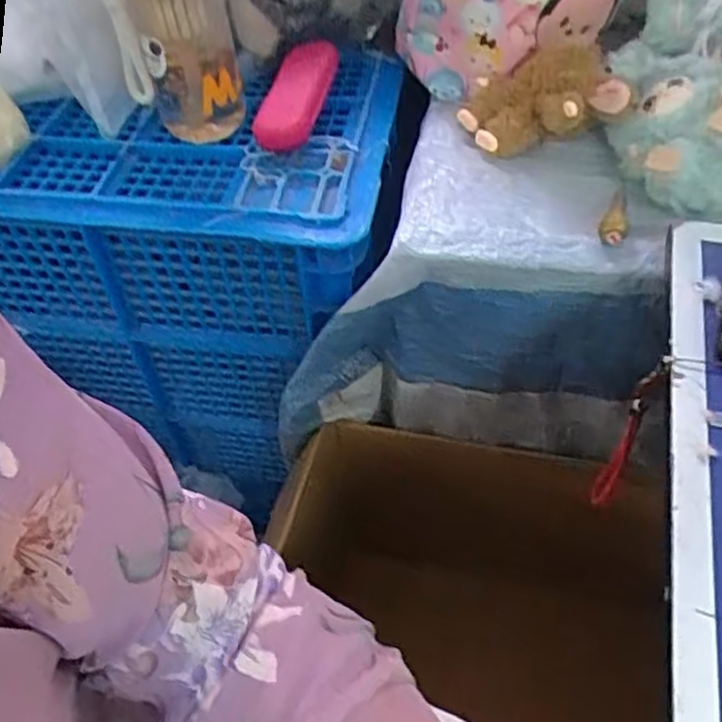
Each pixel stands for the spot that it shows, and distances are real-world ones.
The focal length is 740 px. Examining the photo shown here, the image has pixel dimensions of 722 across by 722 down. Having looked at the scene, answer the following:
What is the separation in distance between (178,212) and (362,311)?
167 millimetres

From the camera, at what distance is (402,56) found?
67.0 cm

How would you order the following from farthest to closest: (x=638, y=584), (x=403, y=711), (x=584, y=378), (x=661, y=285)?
(x=638, y=584) > (x=584, y=378) > (x=661, y=285) > (x=403, y=711)

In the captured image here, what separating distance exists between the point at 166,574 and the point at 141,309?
1.401 ft

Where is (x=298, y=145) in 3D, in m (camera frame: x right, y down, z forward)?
(-0.052, -0.179, 0.611)

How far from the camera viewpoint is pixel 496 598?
912 millimetres

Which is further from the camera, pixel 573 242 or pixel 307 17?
pixel 307 17

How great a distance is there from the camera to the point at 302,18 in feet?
2.143

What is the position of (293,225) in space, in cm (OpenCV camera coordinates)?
(-5.2, -10.5, 57.0)

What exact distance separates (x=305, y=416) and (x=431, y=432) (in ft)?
0.449

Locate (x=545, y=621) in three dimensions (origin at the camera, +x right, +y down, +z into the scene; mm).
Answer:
(224, 317, 894)

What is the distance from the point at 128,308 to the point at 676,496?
19.52 inches

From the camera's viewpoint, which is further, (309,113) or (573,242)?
(309,113)

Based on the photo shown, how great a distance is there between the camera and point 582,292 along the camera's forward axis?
557mm

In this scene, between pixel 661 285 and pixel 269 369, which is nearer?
pixel 661 285

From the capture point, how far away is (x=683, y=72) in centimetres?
59.0

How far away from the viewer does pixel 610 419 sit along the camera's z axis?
649mm

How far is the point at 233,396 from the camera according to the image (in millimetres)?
763

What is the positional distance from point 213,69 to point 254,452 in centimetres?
39.3

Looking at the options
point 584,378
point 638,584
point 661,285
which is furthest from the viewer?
point 638,584

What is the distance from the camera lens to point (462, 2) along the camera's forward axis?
23.53 inches

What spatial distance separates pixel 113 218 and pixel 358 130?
0.220 metres

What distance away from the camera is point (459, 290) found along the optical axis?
575 millimetres
